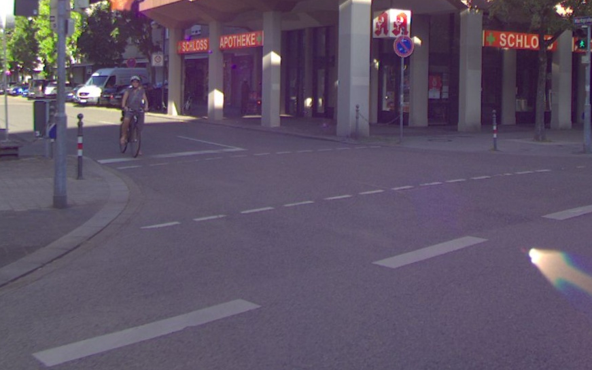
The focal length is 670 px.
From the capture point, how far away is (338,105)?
69.2ft

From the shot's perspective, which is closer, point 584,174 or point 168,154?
point 584,174

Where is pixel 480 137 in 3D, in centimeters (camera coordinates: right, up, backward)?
(546, 137, -2008)

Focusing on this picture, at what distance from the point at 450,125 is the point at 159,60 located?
56.1ft

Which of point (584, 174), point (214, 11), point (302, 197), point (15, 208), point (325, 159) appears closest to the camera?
point (15, 208)

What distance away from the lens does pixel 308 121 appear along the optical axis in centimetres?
2648

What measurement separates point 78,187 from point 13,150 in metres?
6.73

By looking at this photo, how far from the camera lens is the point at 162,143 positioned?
16996 mm

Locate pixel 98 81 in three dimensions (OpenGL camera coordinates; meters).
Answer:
(-13.52, 6.78, -45.56)

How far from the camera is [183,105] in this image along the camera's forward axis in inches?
1527

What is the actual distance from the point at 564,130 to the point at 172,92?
19088 millimetres

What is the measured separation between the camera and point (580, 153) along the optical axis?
16.6m

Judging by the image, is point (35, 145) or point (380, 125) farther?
point (380, 125)

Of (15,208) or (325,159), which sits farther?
(325,159)

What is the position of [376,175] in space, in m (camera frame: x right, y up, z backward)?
(1.35, 0.17, -11.41)

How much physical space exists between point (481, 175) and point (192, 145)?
7658 mm

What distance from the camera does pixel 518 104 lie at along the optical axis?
94.3 ft

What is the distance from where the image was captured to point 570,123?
26.1m

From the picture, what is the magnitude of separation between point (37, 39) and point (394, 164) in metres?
50.1

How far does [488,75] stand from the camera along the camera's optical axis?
2764 cm

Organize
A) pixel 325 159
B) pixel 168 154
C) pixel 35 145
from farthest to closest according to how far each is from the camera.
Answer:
pixel 35 145, pixel 168 154, pixel 325 159

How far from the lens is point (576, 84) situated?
101 feet

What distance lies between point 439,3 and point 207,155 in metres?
13.0
